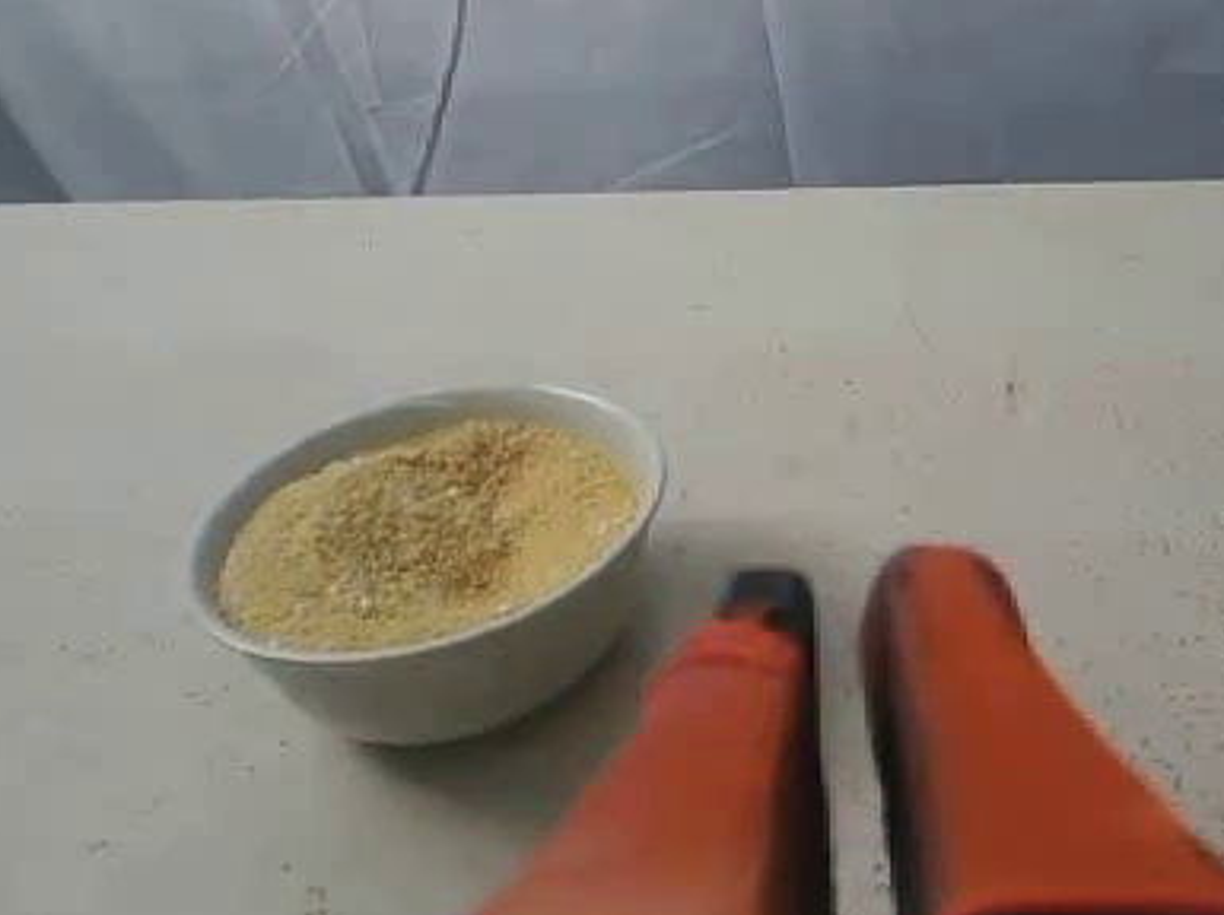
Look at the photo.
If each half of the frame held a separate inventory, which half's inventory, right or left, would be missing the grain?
right

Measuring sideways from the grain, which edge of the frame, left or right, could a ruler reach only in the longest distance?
right

